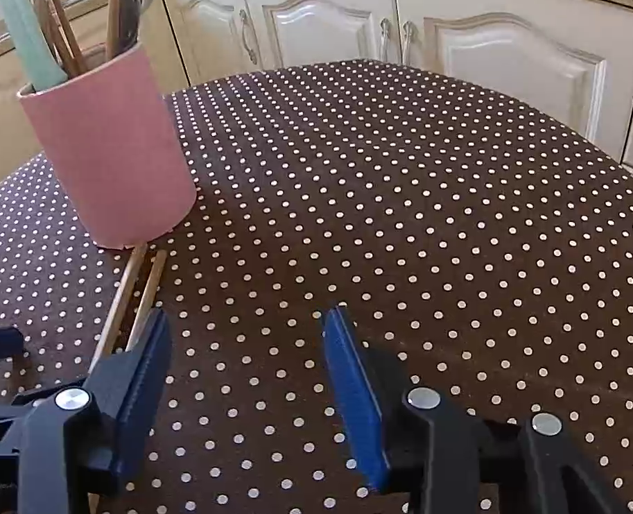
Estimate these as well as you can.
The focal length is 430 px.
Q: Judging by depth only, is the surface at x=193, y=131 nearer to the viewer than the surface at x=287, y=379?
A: Nope
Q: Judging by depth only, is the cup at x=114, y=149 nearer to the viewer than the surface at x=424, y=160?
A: Yep
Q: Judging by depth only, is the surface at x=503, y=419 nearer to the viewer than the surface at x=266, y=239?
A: Yep
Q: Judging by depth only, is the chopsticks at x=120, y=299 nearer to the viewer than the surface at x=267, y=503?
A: Nope
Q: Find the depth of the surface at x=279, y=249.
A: The surface at x=279, y=249 appears at a camera distance of 22.8 cm.
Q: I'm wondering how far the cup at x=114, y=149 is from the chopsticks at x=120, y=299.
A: The 3D distance between the chopsticks at x=120, y=299 and the cup at x=114, y=149 comes to 8.1 cm.
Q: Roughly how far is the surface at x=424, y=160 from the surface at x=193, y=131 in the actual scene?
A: The distance of the surface at x=424, y=160 from the surface at x=193, y=131 is about 19.8 cm.
